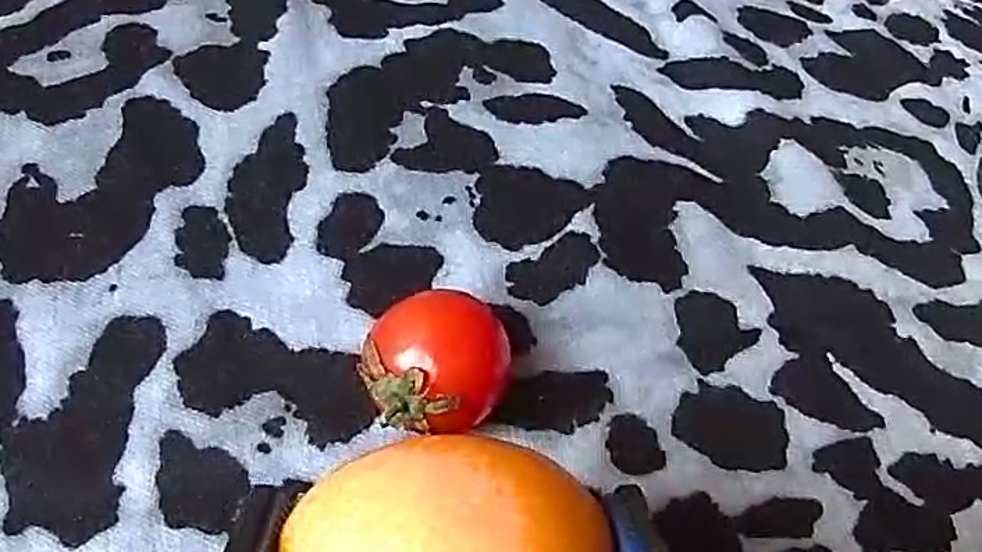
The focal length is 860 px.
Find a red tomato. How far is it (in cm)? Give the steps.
Pixel: (436, 353)
Edges: (370, 395), (503, 332)
Size in the image = √((503 - 370)² + (395 - 332)²) = 147 px
Physical size ≈ 2.7 cm
Distance from the camera = focal length · physical size / size in the image = 860 · 2.7 / 147 = 15.8 cm
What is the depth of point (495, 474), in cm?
10.5
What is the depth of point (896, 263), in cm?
20.6
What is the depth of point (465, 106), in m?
0.215
